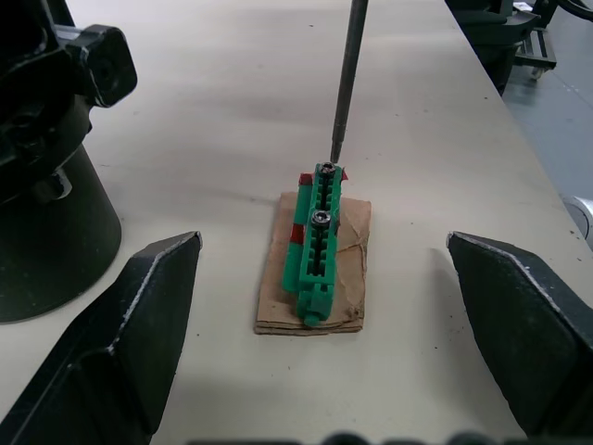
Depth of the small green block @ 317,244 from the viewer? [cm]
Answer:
Around 9.6 centimeters.
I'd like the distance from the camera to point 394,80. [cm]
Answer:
Somewhere near 19.3 centimeters.
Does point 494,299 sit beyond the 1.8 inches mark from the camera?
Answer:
yes
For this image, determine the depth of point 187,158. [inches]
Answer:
That's 5.7 inches.
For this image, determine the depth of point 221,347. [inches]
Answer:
Depth: 3.6 inches.
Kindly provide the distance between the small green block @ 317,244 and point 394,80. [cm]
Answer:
Around 13.3 centimeters, point to point.
